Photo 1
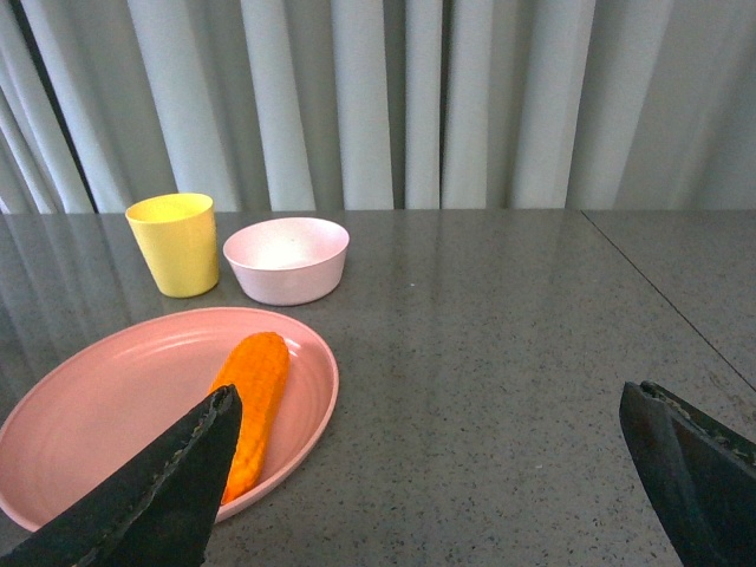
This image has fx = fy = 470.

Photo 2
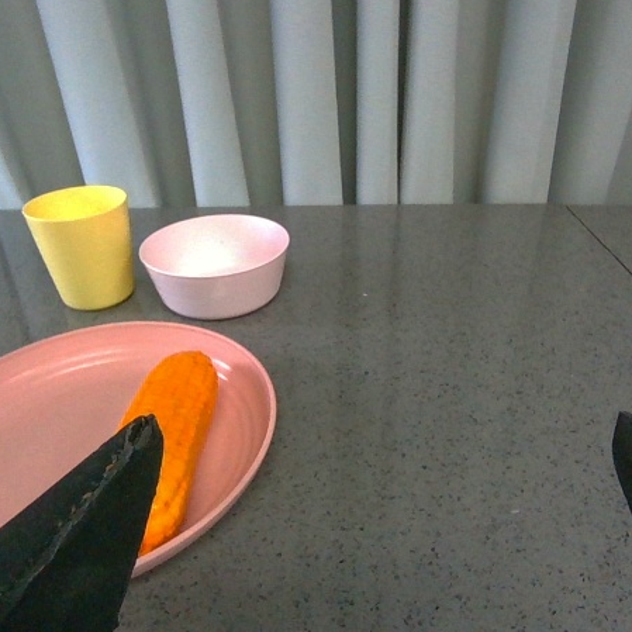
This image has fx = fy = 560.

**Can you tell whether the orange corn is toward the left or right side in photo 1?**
Left.

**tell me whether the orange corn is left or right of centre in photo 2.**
Left.

